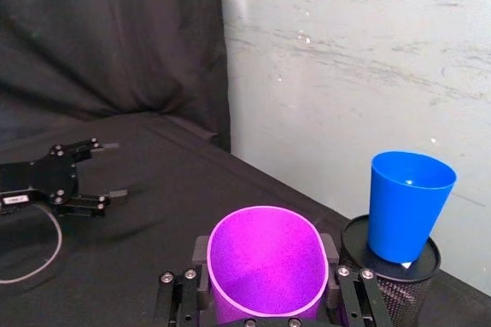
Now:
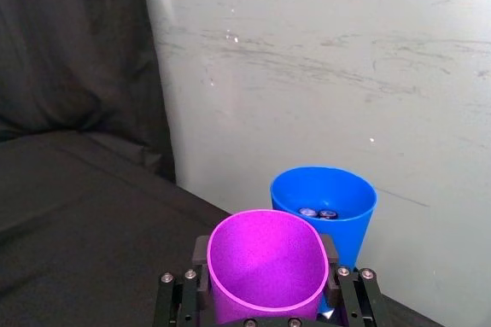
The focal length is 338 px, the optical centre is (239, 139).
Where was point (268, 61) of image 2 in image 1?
[337, 62]
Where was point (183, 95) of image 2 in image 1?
[249, 87]
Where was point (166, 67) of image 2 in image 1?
[236, 61]
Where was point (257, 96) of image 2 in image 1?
[323, 93]
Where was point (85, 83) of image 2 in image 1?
[172, 72]
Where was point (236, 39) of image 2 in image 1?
[307, 40]
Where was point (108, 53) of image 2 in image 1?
[193, 46]
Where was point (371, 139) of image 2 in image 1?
[433, 140]
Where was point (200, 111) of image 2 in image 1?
[264, 103]
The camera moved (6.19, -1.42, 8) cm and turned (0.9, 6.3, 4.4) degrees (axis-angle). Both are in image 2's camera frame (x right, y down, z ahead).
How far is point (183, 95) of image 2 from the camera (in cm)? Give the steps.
Same point in image 1: (249, 87)
Lens distortion: small
Corrected for the turn = (249, 87) rotated by (-0.9, -6.3, -4.4) degrees = (208, 93)
Disparity in x = 208 - 183 = 25 px
Pixels from centre = 208 - 239 = -31 px
Depth = (focal length * move right - pixels from centre * move ahead) / disparity = (338 * 6.19 - (-31) * 8) / 25 = (2092.22 - (-248)) / 25 = 2340.22 / 25 = 93.6 cm
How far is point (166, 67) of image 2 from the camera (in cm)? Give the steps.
Same point in image 1: (236, 61)
Lens distortion: small
Corrected for the turn = (236, 61) rotated by (-0.9, -6.3, -4.4) degrees = (193, 68)
Disparity in x = 193 - 166 = 27 px
Pixels from centre = 193 - 239 = -46 px
Depth = (focal length * move right - pixels from centre * move ahead) / disparity = (338 * 6.19 - (-46) * 8) / 27 = (2092.22 - (-368)) / 27 = 2460.22 / 27 = 91.1 cm
